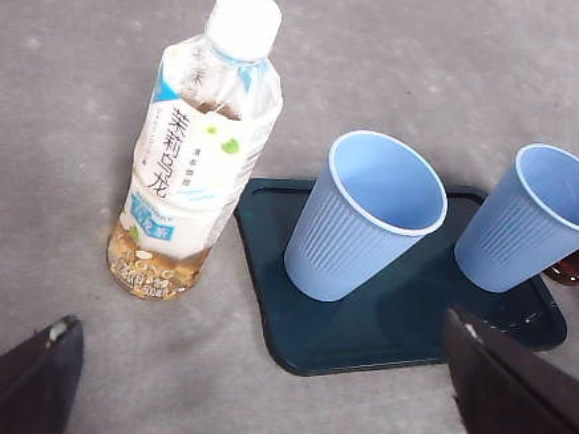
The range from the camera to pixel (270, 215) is 46.8 centimetres.
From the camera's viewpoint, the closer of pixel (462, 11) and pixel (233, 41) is pixel (233, 41).
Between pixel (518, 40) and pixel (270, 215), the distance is 53.9 centimetres.
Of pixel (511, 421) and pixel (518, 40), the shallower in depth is pixel (511, 421).
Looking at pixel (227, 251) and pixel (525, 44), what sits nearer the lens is pixel (227, 251).
